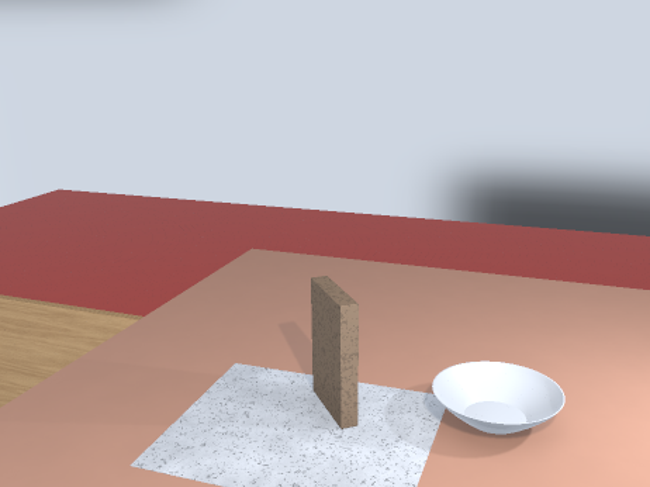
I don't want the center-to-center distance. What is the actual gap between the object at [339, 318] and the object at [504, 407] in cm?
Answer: 9.6 centimetres
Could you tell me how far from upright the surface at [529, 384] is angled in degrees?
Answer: 46°
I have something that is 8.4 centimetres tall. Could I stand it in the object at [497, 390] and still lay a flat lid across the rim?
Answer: no
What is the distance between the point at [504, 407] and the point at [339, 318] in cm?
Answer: 26.6 centimetres
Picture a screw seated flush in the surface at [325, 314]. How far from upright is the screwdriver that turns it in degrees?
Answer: 90°
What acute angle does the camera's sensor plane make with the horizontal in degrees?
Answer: 73°
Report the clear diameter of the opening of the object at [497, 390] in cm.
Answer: 16.0 centimetres
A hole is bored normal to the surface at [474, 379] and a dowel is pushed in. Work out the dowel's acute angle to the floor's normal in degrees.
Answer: 43°
